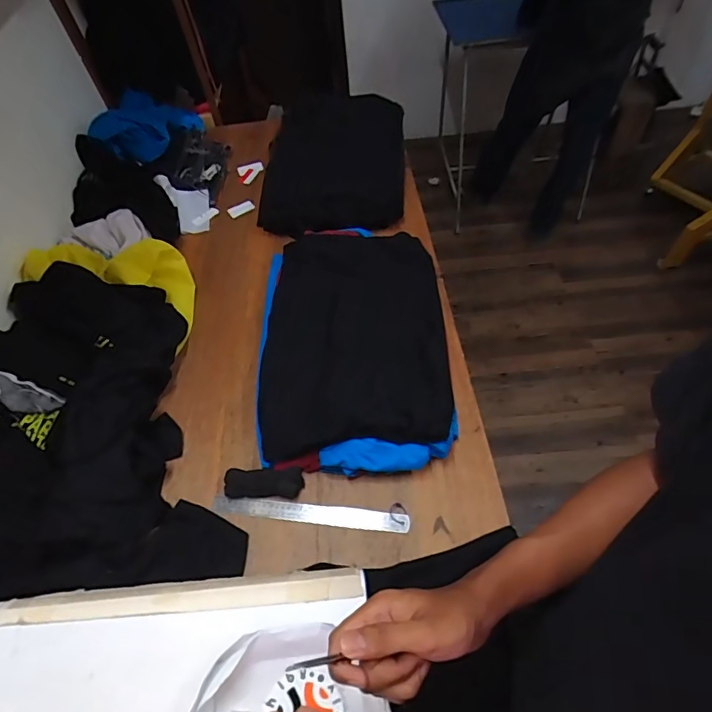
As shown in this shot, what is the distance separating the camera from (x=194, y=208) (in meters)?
1.180

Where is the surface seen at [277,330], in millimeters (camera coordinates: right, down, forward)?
(-154, -51, 902)

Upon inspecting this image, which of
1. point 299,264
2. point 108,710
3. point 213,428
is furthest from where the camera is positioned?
point 299,264

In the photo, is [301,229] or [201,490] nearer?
[201,490]

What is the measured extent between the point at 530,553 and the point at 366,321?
58.7 centimetres

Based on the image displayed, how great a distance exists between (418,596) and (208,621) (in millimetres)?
283

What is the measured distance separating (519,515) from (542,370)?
59.4 centimetres

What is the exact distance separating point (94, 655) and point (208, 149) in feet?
3.920

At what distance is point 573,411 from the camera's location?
5.529ft

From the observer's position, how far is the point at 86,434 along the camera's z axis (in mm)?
733

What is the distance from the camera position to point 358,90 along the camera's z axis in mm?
2243

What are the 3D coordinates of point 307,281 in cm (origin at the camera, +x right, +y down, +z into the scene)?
(-10.4, -16.0, 98.8)

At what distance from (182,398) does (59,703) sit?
1.622 ft

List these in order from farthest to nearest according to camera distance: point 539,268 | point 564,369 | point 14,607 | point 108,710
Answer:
point 539,268, point 564,369, point 14,607, point 108,710

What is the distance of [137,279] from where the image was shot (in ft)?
3.249

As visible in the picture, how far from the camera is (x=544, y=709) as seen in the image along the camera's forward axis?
39.6cm

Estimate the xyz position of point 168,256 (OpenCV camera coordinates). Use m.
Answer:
(-0.412, -0.219, 1.005)

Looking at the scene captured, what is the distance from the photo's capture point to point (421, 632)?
347 millimetres

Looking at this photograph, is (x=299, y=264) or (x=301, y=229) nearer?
(x=299, y=264)

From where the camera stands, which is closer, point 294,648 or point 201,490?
point 294,648

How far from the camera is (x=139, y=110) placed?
131.4 centimetres

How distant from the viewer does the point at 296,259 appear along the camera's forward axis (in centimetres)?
102.5

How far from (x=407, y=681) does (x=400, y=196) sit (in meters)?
1.275
